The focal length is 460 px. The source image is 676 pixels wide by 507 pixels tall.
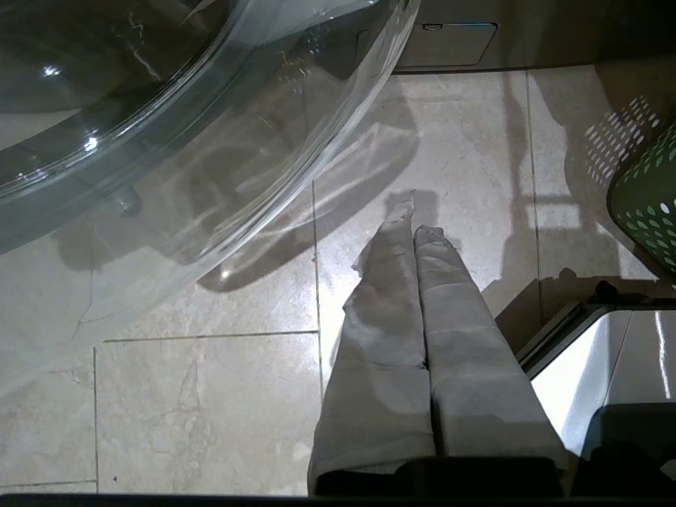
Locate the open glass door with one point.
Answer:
[131, 140]

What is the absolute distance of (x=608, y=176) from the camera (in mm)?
658

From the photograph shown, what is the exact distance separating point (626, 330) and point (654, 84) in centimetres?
47.1

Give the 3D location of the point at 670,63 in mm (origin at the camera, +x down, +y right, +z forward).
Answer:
(-291, 507, 661)

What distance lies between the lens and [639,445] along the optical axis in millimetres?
400

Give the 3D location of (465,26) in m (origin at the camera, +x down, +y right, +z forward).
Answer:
(-0.275, 0.155, 0.545)

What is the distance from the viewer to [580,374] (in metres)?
0.40

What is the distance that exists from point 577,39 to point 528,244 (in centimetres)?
28.5

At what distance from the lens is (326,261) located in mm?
674

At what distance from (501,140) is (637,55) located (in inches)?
9.29

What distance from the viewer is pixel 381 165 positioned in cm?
67.7

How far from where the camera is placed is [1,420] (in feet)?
2.25

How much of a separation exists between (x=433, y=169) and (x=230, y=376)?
1.392 feet

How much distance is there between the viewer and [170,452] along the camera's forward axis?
2.190 ft

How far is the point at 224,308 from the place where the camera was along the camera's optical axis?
2.223 ft

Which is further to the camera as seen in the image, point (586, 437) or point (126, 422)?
point (126, 422)

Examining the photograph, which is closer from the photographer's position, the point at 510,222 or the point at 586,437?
the point at 586,437

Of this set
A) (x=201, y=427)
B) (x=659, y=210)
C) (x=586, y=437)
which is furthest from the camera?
(x=201, y=427)
